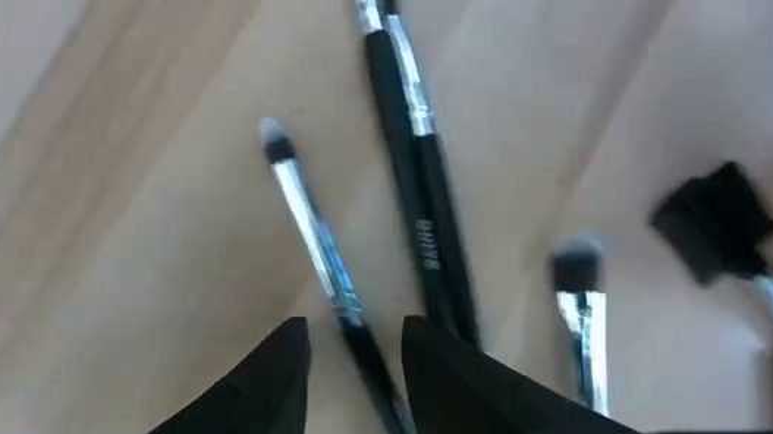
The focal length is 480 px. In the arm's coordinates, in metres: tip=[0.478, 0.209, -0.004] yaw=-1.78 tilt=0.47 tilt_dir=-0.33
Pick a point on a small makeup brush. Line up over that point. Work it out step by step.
Small makeup brush: at (575, 255)
Spot straight below the gripper: (362, 342)
Offset right in the image: about 0.052 m
Offset up in the image: about 0.020 m
Image right, in the arm's axes = (cos(yaw), sin(yaw)) = (cos(-1.78), sin(-1.78)) = (-0.208, -0.978)
Image up, in the arm's axes = (-sin(yaw), cos(yaw)) = (0.978, -0.208)
Move = offset right * image right + offset up * image up = 0.052 * (-0.208, -0.978) + 0.020 * (0.978, -0.208) = (0.009, -0.055) m
New position = tip + move = (0.478, 0.209) + (0.009, -0.055) = (0.487, 0.154) m
Distance to move = sqrt(0.009^2 + (-0.055)^2) = 0.056 m
Lined up before moving (within 0.02 m)? 0.056 >= 0.02, so no
